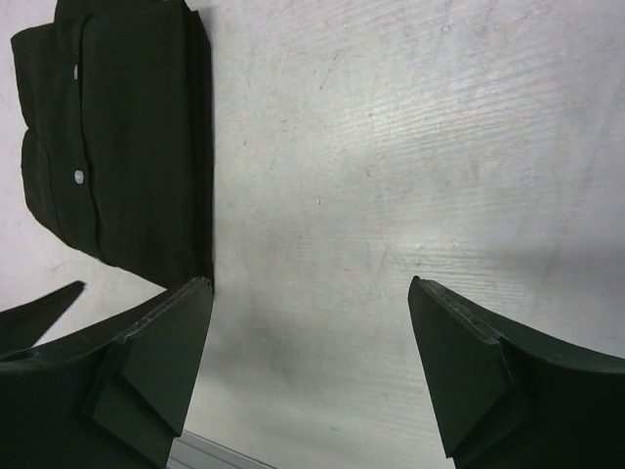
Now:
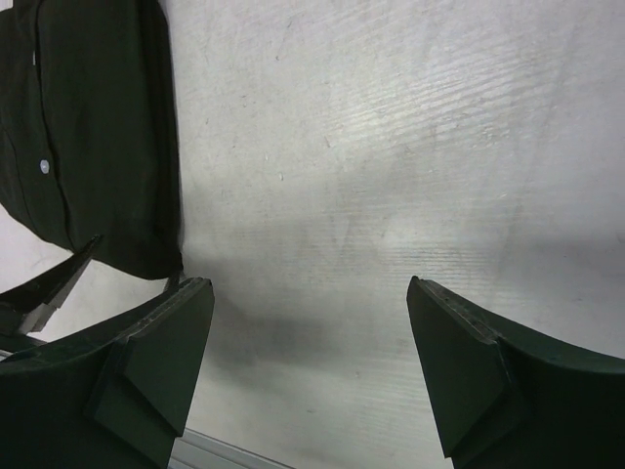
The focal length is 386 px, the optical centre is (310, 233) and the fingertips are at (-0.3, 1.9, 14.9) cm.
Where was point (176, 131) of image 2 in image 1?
[212, 150]
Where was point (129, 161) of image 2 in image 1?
[166, 176]
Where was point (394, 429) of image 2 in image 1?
[418, 451]
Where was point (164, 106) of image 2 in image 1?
[203, 126]
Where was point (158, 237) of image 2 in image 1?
[191, 250]
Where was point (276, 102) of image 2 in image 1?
[318, 129]
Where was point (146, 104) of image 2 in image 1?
[187, 123]
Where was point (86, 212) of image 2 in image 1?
[118, 223]
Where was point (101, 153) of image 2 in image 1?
[138, 168]
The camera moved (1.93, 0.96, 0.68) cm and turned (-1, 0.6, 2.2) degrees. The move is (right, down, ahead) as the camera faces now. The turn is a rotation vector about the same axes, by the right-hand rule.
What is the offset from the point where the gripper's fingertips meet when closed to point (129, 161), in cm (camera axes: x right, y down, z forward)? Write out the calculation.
Match in image 1: (166, 176)
Lens distortion: small
With the camera's turn undone = (166, 176) rotated by (1, -0.6, -2.2) degrees = (159, 175)
Parallax in x = 159 - 129 = 30 px
Pixels from centre = 159 - 310 = -151 px
Depth = (focal length * move right - pixels from centre * move ahead) / parallax = (386 * 1.93 - (-151) * 0.68) / 30 = (744.98 - (-102.68)) / 30 = 847.66 / 30 = 28.3 cm
Right of the camera = (x - centre x) * depth / focal length = (129 - 310) * 28.3 / 386 = -13.3 cm
Down from the camera = (y - centre y) * depth / focal length = (161 - 233) * 28.3 / 386 = -5.3 cm
Offset = (right, down, depth) - fingertips = (-13.3, -5.3, 28.3) - (-0.3, 1.9, 14.9) = (-13.0, -7.2, 13.4) cm
Between the fingers? no
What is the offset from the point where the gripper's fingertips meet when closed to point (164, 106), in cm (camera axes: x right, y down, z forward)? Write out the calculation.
Match in image 1: (203, 126)
Lens distortion: small
With the camera's turn undone = (203, 126) rotated by (1, -0.6, -2.2) degrees = (194, 123)
Parallax in x = 194 - 164 = 30 px
Pixels from centre = 194 - 310 = -116 px
Depth = (focal length * move right - pixels from centre * move ahead) / parallax = (386 * 1.93 - (-116) * 0.68) / 30 = (744.98 - (-78.88)) / 30 = 823.86 / 30 = 27.5 cm
Right of the camera = (x - centre x) * depth / focal length = (164 - 310) * 27.5 / 386 = -10.4 cm
Down from the camera = (y - centre y) * depth / focal length = (106 - 233) * 27.5 / 386 = -9.0 cm
Offset = (right, down, depth) - fingertips = (-10.4, -9.0, 27.5) - (-0.3, 1.9, 14.9) = (-10.1, -10.9, 12.6) cm
Between the fingers? no
